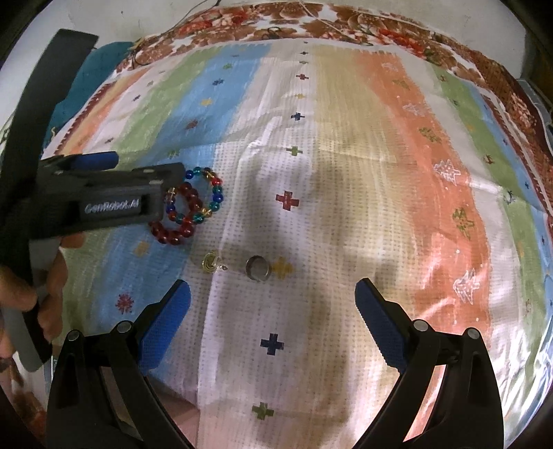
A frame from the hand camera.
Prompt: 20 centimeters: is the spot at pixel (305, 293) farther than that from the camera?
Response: No

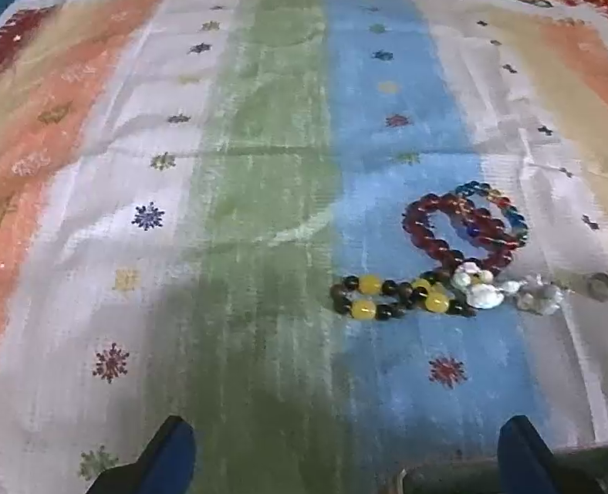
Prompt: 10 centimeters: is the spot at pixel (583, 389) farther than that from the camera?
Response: Yes

